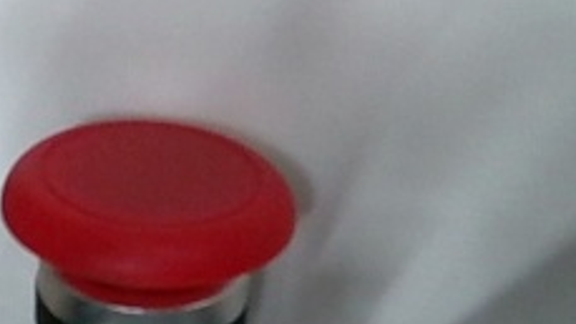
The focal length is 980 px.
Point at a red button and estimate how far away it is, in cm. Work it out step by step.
Location: (149, 214)
Endpoints: (3, 214), (295, 214)
Size in the image = 295 − 3 = 292 px
Real size ≈ 5.2 cm
Depth = focal length × real size ÷ size in the image = 980 × 5.2 ÷ 292 = 17.5 cm
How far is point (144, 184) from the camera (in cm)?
17.6
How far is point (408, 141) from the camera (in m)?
0.19
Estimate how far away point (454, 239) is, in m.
0.20
